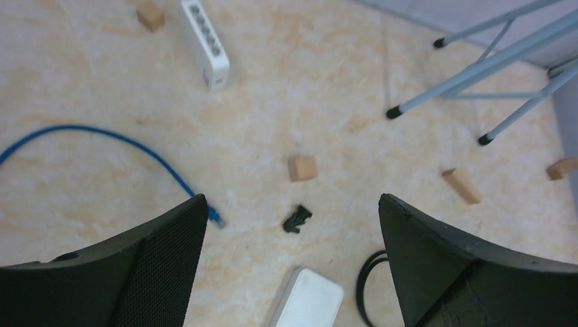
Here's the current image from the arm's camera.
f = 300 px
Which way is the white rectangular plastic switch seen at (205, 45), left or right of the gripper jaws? left
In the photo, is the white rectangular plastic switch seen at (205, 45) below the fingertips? no
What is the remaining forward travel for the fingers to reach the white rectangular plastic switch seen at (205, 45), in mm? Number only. 259
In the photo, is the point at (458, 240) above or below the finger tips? below
